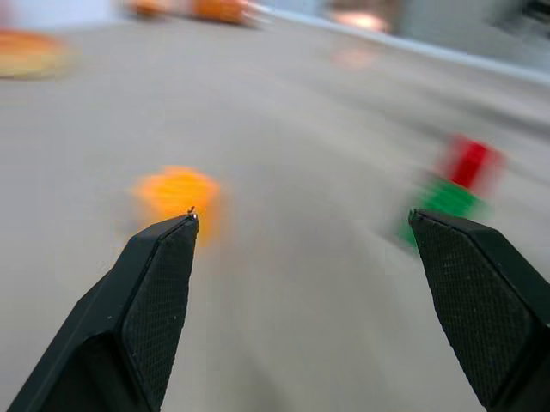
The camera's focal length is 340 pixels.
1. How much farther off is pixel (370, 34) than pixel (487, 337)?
About 75.0 cm
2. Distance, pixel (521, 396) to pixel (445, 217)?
About 4.3 cm
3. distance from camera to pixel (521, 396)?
About 6.0 cm
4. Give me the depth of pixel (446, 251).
About 8.3 cm
